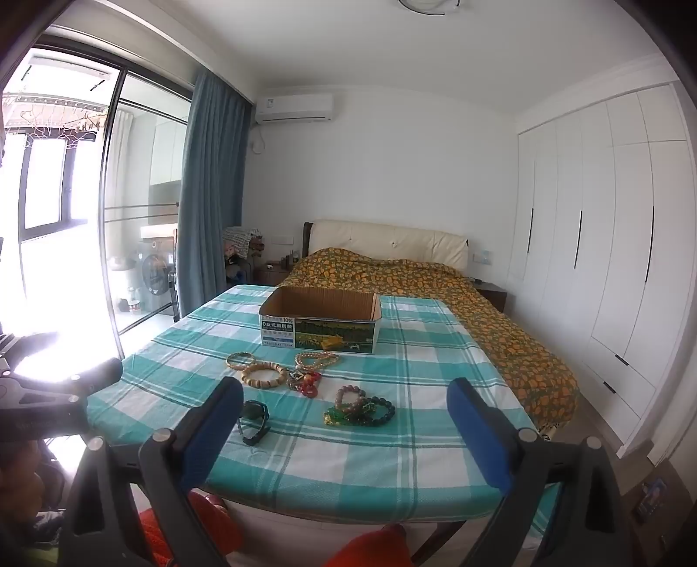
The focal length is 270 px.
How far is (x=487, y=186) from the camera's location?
250.0 centimetres

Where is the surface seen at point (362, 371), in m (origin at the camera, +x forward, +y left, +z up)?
(0.556, -0.039, -0.149)

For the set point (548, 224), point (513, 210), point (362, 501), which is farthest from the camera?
point (513, 210)

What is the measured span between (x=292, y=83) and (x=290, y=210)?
153.5cm

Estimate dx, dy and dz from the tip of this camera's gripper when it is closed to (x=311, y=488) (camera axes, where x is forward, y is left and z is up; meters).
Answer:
(0.148, 0.042, -0.199)

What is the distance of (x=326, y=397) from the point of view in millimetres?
466

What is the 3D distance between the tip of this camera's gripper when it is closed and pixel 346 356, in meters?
0.49

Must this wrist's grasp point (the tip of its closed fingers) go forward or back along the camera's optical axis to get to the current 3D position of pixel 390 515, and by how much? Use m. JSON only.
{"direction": "forward", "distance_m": 0.127}

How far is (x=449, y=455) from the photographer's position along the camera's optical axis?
32.8 centimetres

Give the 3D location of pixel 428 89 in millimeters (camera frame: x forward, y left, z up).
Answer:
(2154, -936, 2346)

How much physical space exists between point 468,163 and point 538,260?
1292 mm

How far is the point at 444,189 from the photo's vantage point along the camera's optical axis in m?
2.56

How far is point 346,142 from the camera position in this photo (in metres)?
2.50

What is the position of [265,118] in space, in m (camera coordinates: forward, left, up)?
(2.330, 0.851, 1.989)

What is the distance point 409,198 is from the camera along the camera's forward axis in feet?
8.62

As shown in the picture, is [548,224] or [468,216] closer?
[548,224]

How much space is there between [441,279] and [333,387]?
2173mm

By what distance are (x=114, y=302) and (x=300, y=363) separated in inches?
124.87

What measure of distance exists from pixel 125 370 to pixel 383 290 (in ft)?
6.35

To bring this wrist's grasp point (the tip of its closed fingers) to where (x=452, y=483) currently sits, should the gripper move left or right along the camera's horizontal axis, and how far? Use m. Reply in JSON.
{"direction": "right", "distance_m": 0.146}

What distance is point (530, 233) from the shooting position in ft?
7.43

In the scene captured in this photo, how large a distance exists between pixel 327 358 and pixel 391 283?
1826 mm

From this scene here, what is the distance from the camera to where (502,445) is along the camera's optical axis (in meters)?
0.07

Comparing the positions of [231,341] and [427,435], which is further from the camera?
[231,341]

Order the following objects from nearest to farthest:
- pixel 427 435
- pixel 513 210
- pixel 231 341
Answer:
pixel 427 435 < pixel 231 341 < pixel 513 210

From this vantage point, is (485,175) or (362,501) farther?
(485,175)

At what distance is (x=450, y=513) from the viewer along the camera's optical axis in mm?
247
